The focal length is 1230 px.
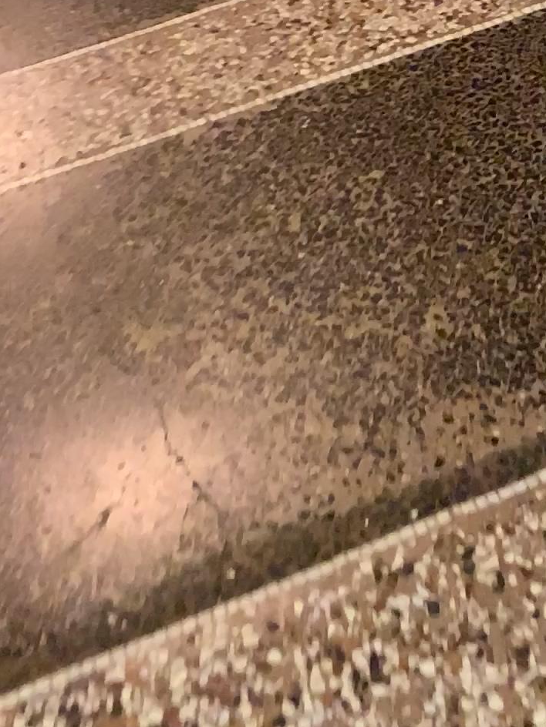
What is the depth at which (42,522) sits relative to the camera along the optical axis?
1.38 metres

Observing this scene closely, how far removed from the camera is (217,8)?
1998 mm

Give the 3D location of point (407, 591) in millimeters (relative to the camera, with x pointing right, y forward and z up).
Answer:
(137, 1291, -232)

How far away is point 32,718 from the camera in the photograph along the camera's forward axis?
124 centimetres

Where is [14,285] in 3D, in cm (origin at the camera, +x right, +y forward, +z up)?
(-34, 163, 10)

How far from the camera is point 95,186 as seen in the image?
5.69 ft

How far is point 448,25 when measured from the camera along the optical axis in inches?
75.2

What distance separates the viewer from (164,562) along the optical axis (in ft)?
4.40

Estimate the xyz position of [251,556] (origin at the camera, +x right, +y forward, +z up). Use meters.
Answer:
(-0.02, 1.34, -0.21)

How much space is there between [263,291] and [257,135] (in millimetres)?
314

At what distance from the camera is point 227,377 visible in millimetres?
1491

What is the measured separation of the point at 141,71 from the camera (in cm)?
190

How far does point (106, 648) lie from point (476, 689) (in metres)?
0.37

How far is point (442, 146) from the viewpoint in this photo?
1723 millimetres
